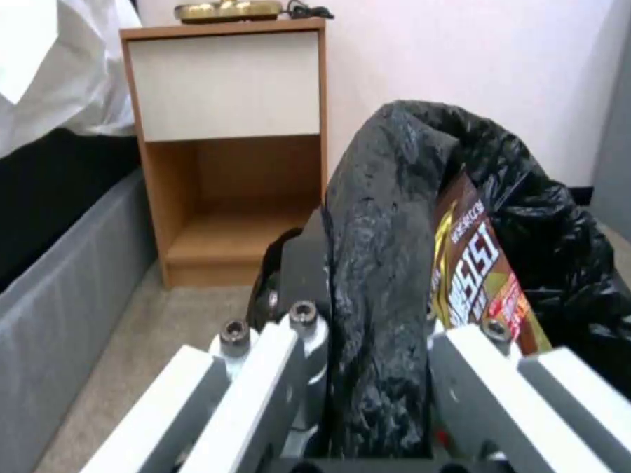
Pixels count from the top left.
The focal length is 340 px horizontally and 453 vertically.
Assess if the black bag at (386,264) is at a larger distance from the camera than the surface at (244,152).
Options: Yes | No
No
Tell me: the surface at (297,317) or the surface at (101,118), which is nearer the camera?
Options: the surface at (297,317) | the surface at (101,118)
the surface at (297,317)
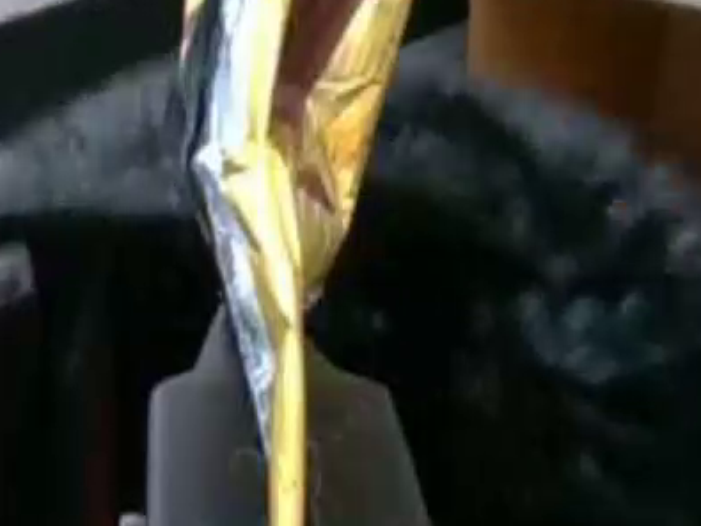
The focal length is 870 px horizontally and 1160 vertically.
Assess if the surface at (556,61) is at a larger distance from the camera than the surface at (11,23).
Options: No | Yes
Yes
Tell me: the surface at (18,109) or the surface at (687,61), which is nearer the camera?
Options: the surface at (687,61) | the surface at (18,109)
the surface at (18,109)
